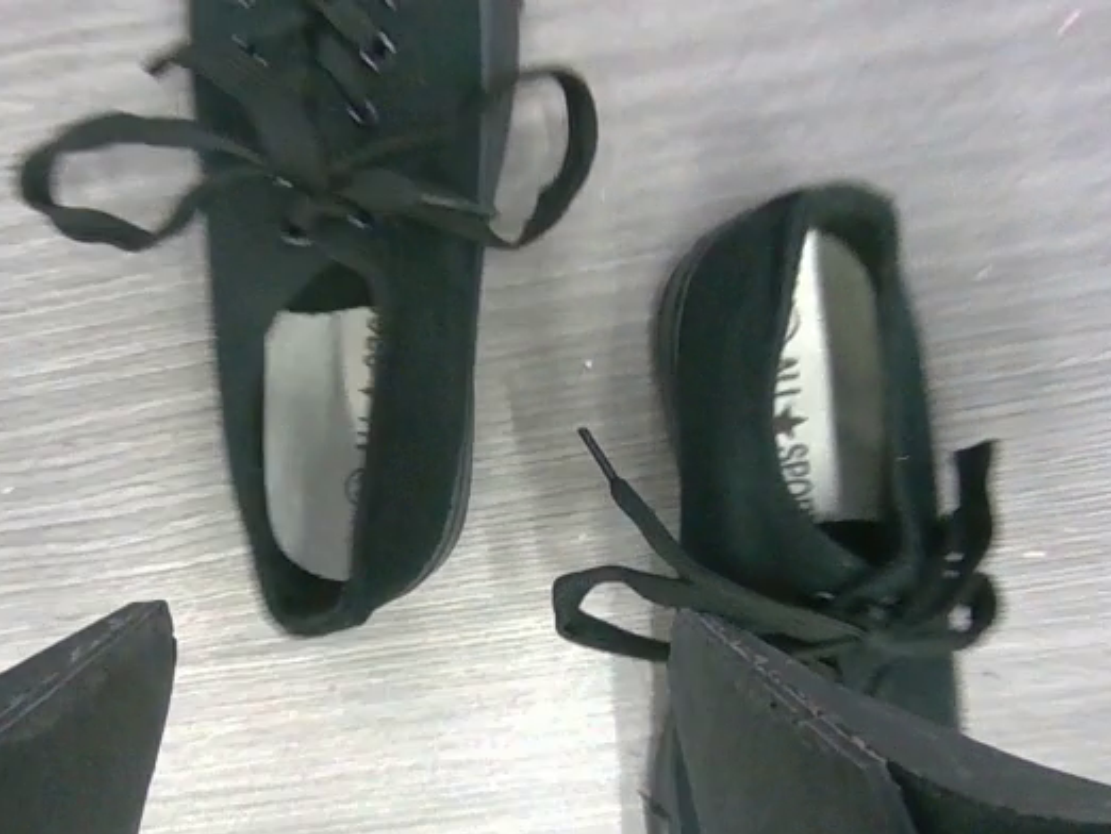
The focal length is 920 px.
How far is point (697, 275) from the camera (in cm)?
24.9
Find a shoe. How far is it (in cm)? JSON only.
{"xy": [356, 90], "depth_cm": 23.2}
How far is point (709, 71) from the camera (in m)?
0.268
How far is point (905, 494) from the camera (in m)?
0.228
